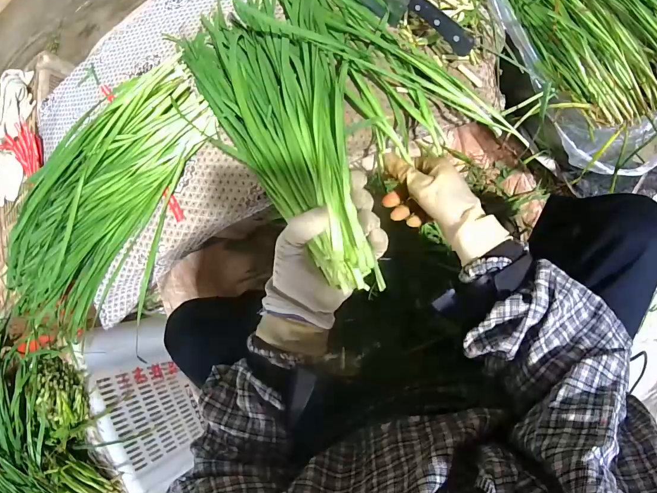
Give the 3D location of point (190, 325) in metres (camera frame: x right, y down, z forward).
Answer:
(-0.156, 0.089, 0.388)

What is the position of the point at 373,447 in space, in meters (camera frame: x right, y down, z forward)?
(0.038, 0.176, 0.284)

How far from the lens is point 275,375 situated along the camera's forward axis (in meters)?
0.342

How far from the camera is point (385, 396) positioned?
1.325 feet

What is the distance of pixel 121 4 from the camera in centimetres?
107.9

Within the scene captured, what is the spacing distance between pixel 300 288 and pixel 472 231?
0.562ft

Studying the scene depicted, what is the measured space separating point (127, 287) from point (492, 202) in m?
0.678

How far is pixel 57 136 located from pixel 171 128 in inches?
12.36

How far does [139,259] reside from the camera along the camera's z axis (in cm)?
44.7

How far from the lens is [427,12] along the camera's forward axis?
36.4 centimetres

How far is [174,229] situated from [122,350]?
1.098 feet

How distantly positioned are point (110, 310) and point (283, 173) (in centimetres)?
35.7

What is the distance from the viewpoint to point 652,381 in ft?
1.969

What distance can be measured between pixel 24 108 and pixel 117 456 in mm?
698

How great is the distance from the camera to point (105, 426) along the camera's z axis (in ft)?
1.551

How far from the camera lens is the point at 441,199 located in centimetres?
34.3

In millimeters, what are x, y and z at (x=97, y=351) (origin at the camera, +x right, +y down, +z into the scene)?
(-412, 187, 540)

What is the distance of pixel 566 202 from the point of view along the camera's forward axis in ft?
1.559
